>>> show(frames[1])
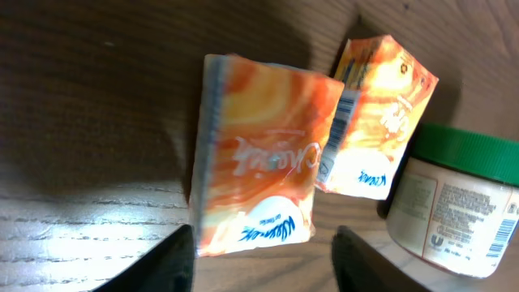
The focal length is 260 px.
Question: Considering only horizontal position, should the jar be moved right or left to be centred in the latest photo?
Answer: Left

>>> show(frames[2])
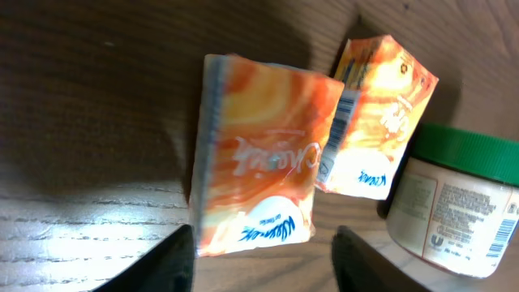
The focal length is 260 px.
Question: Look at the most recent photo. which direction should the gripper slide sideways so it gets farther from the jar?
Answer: Left

